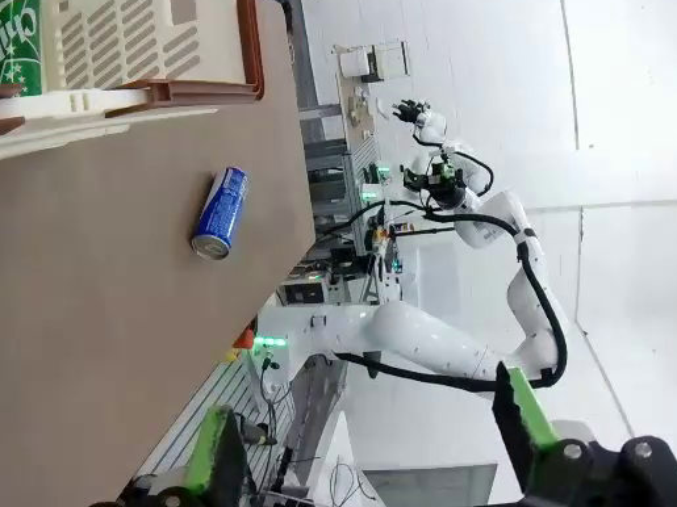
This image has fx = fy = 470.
**Question:** Guess how far the surface at (576, 133) is from the lens. In m, please.
**Answer:** 4.03m.

**Question:** Guess how far the surface at (452, 269) is from the lens. In m, please.
**Answer:** 2.91m.

**Question:** Guess how far the surface at (255, 67) is from the lens. In m, please.
**Answer:** 0.32m.

**Question:** Guess how far the surface at (584, 301) is from the lens. In m, please.
**Answer:** 4.38m.

**Question:** Guess how far the surface at (72, 146) is from the lens. In m, please.
**Answer:** 0.39m.

**Question:** Guess how far the surface at (159, 172) is from the lens. In m, please.
**Answer:** 0.54m.

